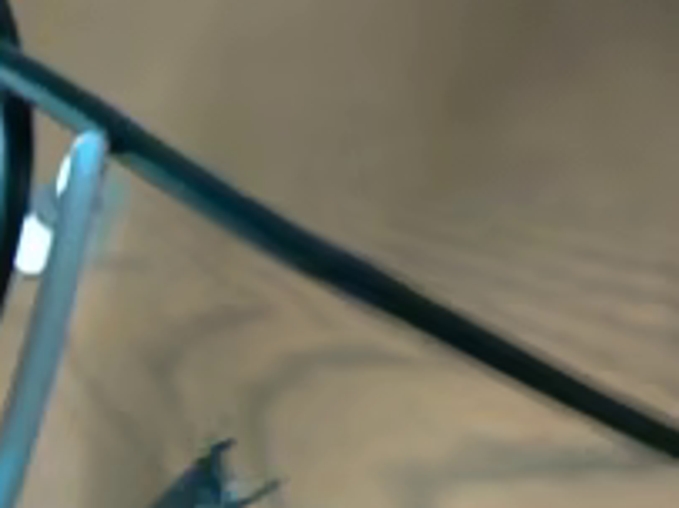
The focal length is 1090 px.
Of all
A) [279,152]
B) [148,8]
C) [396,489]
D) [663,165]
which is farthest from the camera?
[148,8]

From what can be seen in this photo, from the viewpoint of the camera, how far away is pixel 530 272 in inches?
12.35

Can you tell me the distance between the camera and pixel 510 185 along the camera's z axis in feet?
1.098

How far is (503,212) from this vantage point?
1.094 ft

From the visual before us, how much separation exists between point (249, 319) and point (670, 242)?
217 mm

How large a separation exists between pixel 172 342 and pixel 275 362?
0.098 meters

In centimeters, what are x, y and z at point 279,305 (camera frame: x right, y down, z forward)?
(-2.2, 1.9, 43.1)

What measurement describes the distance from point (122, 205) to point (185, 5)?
0.129 meters

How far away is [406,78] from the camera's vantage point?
411mm

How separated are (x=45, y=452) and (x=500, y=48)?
34.5 centimetres

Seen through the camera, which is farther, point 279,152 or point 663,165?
point 279,152

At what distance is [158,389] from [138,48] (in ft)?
0.931

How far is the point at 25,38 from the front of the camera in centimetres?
99.9

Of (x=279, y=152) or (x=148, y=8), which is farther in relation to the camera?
(x=148, y=8)

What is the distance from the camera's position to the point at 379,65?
0.430m

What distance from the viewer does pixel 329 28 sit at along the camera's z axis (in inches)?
18.90

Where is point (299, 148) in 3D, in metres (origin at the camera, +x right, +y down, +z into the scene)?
(-0.016, -0.045, 0.464)

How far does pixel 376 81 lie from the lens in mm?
429

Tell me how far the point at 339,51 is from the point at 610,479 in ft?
0.837

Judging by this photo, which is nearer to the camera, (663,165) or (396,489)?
(663,165)

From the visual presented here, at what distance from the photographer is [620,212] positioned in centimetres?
29.0

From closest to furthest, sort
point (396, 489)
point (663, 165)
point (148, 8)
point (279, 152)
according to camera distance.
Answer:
point (663, 165)
point (396, 489)
point (279, 152)
point (148, 8)

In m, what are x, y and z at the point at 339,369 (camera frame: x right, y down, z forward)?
(0.001, 0.039, 0.382)
